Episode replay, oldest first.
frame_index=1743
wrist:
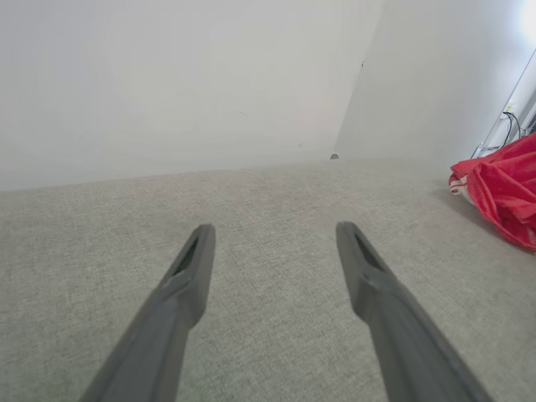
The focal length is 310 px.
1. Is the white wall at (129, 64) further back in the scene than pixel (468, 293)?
yes
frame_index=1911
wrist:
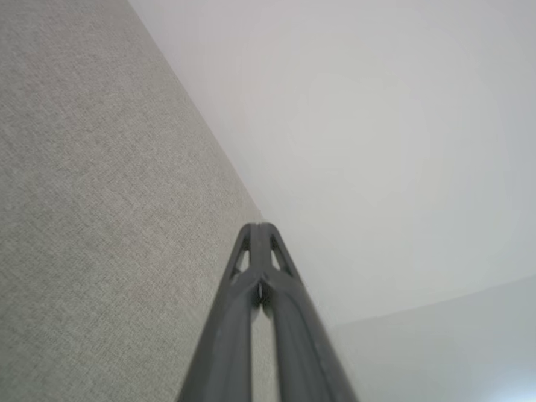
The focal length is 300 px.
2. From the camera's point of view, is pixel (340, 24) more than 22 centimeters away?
yes
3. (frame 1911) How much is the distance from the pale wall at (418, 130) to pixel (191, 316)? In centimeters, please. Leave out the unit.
52.3
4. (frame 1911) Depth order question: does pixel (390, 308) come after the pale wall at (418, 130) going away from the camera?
yes
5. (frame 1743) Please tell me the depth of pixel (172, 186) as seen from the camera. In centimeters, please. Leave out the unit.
29.0
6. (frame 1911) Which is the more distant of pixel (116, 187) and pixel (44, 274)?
pixel (116, 187)
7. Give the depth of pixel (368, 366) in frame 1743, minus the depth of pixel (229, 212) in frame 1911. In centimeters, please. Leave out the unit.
-17.8
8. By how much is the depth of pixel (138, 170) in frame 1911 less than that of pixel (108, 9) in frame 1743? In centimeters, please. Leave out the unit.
10.2
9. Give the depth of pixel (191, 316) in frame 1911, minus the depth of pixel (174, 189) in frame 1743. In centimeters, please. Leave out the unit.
-5.6
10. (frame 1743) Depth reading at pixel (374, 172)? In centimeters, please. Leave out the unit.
39.5
